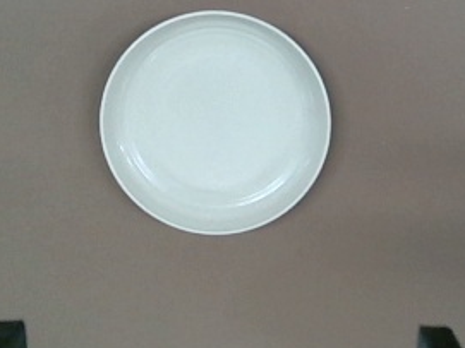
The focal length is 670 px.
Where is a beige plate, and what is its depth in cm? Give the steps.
Pixel: (217, 124)
Edge pixels: (100, 123), (332, 123)
Span in the image = 332 - 100 = 232 px
True span ≈ 20.1 cm
Distance = focal length × true span / span in the image = 670 × 20.1 / 232 = 58.0 cm
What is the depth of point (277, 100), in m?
0.588
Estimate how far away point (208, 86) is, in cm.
58.6
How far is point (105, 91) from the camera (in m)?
0.566
